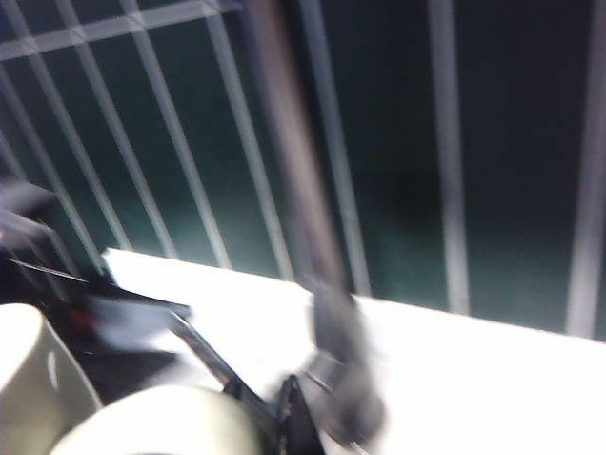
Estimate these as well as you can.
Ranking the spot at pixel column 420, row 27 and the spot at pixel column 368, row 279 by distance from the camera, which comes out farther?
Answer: the spot at pixel column 368, row 279
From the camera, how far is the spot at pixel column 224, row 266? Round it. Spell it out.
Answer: forty-four centimetres
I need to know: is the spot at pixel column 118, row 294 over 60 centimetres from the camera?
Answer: no
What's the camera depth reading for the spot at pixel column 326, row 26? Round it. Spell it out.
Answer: twenty-seven centimetres
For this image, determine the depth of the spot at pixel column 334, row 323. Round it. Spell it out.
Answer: twenty-eight centimetres
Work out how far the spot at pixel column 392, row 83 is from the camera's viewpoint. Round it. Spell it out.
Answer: twenty-seven centimetres
